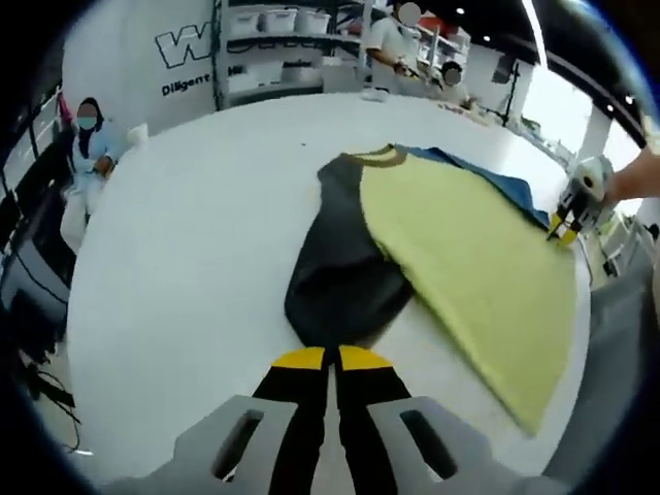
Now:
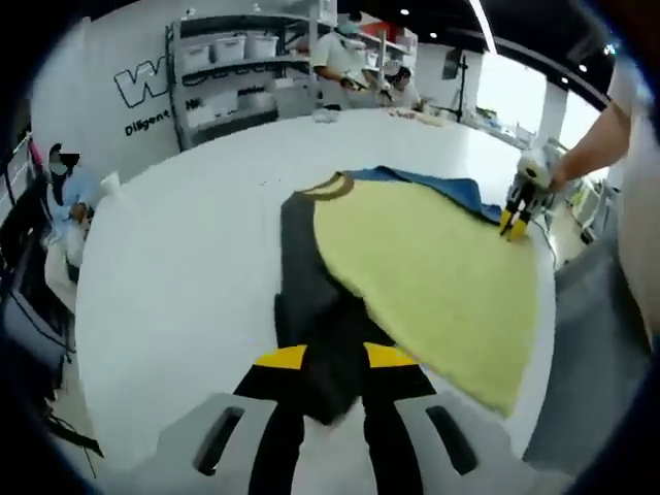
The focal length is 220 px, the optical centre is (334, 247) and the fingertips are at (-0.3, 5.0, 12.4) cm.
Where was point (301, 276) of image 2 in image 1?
[333, 234]
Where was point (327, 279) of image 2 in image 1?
[365, 241]
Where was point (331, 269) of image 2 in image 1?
[374, 233]
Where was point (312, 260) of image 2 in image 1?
[354, 220]
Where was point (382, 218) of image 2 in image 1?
[434, 197]
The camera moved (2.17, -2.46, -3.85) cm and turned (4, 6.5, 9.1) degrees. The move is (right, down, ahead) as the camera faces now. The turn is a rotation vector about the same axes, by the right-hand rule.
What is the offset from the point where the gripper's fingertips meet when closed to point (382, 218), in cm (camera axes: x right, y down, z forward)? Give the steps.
In image 1: (434, 197)
Lens distortion: too large to triangulate
Estimated depth ~ 34.3 cm
Right of the camera ~ 7.6 cm
Down from the camera ~ -4.7 cm
From the fingertips = (right, down, depth) - fingertips = (7.6, -4.7, 34.3) - (-0.3, 5.0, 12.4) = (7.9, -9.7, 21.9) cm
Between the fingers? no
